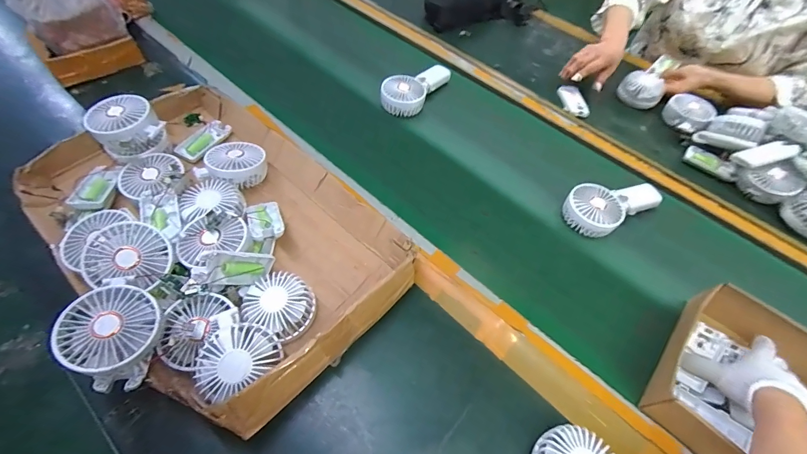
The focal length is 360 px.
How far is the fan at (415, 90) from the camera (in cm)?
75.8
